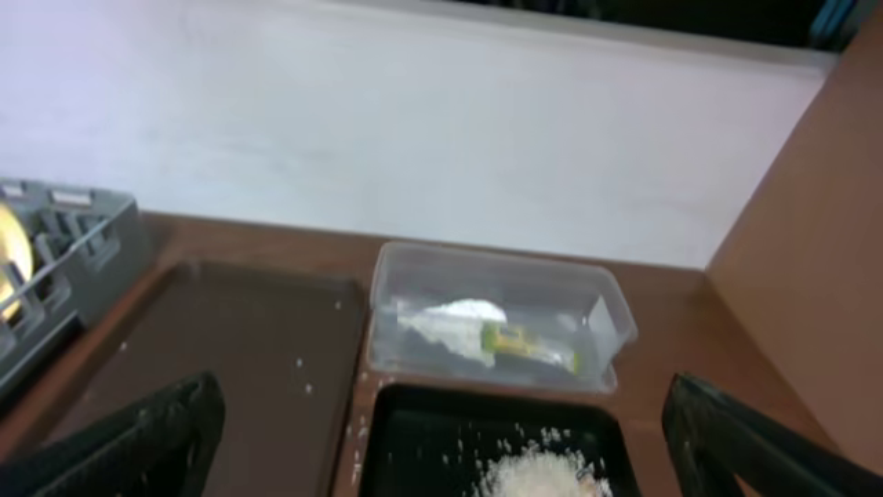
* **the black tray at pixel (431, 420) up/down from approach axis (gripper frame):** Down by 31.9 cm.
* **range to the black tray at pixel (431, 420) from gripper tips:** 44.3 cm.
